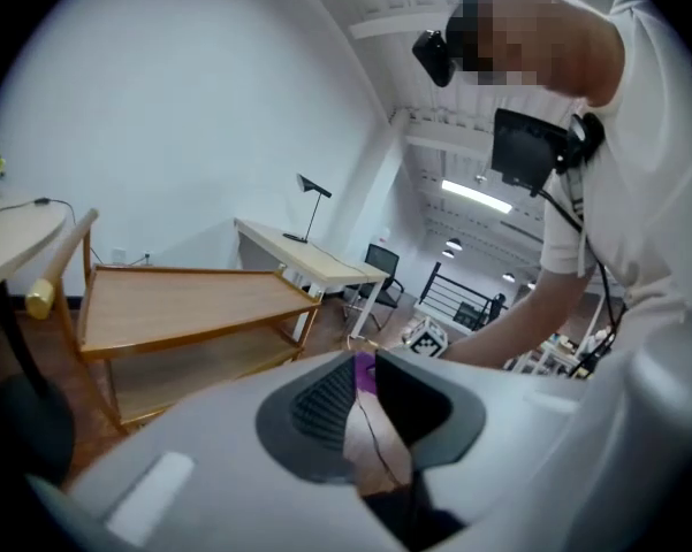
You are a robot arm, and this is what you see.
<question>farther from camera: pixel column 489, row 286 or pixel column 232, row 365?
A: pixel column 489, row 286
B: pixel column 232, row 365</question>
<answer>A: pixel column 489, row 286</answer>
<question>what is distance of pixel column 252, row 308 to the camera
A: 1.83 m
B: 0.20 m
C: 0.87 m
D: 0.42 m</question>
<answer>D: 0.42 m</answer>
<question>For this image, is the camera closer to pixel column 189, row 269 or not, when compared with pixel column 377, row 186?
A: No
B: Yes</question>
<answer>B: Yes</answer>
<question>What's the z-distance of pixel column 327, row 238 from the camera?
A: 3.82 m
B: 2.09 m</question>
<answer>B: 2.09 m</answer>
<question>dist pixel column 252, row 308 to pixel column 489, row 286?
A: 5.77 m
B: 2.89 m
C: 11.55 m
D: 23.11 m</question>
<answer>A: 5.77 m</answer>
<question>From where this photo was taken, how far away is pixel column 316, row 136?
A: 3.03 m
B: 1.96 m
C: 1.27 m
D: 0.82 m</question>
<answer>C: 1.27 m</answer>
